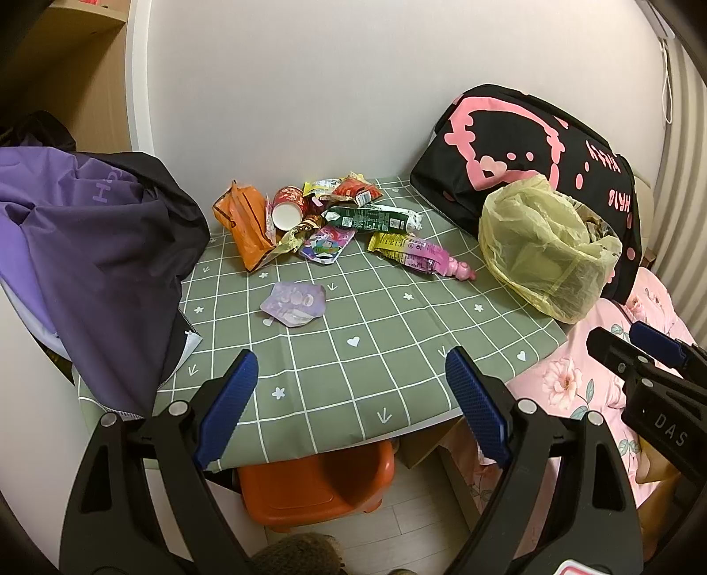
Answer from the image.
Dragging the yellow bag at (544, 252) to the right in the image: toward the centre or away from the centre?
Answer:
away from the centre
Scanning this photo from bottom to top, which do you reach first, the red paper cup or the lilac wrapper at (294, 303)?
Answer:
the lilac wrapper
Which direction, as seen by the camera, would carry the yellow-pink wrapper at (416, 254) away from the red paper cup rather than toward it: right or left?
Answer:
right
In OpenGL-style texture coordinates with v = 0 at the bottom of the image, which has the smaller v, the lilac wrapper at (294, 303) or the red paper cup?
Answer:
the lilac wrapper
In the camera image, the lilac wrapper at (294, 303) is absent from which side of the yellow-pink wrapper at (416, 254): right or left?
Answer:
right
